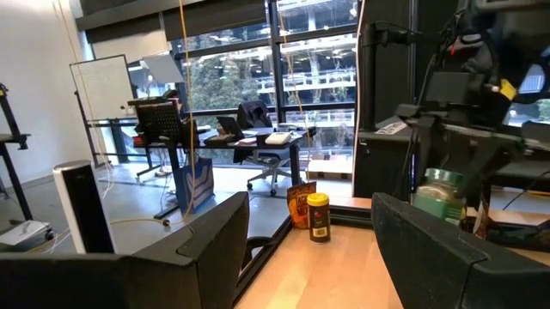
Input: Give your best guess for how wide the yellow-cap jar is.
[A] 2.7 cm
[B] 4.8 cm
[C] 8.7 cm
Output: B
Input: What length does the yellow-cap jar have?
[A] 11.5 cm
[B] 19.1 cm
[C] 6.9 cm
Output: A
